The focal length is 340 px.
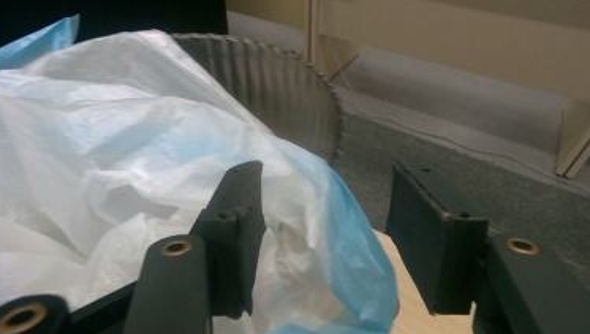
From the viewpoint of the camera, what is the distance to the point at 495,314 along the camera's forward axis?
0.067 meters

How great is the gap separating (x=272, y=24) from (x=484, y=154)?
1.673m

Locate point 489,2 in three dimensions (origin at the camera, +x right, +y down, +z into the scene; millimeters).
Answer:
(670, -567, 1167)

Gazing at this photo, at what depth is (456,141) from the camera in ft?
5.019

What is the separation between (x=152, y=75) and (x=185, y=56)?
0.026 meters

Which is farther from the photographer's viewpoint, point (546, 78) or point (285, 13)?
point (285, 13)

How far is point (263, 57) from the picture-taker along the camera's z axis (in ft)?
0.800

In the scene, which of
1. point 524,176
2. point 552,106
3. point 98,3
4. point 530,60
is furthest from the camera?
point 552,106

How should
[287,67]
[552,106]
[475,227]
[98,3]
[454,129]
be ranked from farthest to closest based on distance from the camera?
[552,106], [454,129], [98,3], [287,67], [475,227]

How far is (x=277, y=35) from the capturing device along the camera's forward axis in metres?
2.295

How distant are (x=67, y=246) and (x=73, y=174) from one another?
0.034m

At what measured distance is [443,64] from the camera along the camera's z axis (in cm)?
138.2

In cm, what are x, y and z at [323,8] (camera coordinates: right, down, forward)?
(12.7, -70.5, 151.8)

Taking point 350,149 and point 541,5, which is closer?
point 541,5

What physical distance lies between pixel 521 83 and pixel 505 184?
38.8 centimetres

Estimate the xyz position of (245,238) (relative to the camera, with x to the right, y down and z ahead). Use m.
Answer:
(-0.011, 0.016, 0.077)

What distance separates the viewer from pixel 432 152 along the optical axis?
1.476 m

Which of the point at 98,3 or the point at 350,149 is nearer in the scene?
the point at 98,3

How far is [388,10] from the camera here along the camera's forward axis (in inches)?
54.01

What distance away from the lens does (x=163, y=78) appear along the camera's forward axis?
0.757 feet

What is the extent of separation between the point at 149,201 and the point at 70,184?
0.047m

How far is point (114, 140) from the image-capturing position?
0.559 ft

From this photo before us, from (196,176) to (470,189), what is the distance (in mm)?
1373
